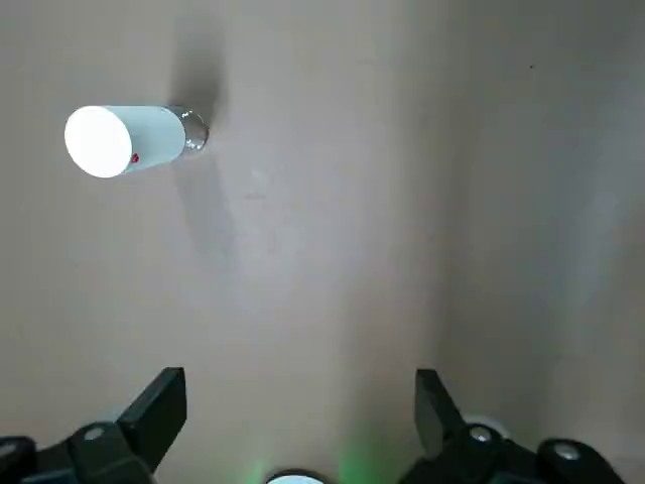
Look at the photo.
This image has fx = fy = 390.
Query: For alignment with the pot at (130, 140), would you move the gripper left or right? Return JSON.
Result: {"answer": "left"}
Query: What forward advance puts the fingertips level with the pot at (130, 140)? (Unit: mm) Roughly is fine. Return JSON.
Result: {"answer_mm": 187}
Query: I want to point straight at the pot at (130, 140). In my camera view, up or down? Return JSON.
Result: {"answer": "up"}
